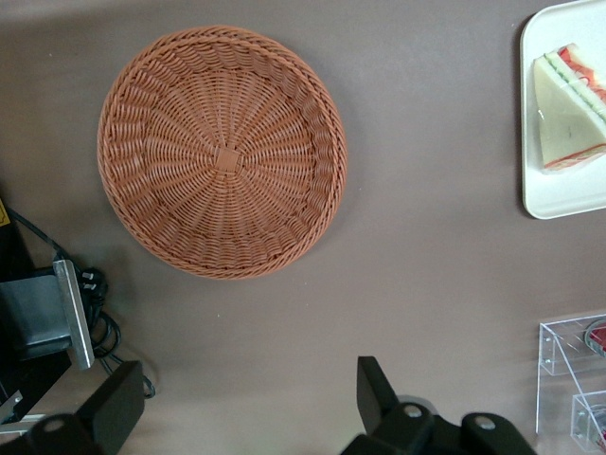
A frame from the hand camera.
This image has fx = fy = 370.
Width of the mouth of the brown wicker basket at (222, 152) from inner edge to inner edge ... 27.5 cm
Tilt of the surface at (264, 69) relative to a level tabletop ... 61°
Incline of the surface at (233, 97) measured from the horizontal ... 0°
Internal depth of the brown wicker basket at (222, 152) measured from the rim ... 4.6 cm
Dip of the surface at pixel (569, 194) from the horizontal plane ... 1°
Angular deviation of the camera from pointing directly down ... 16°
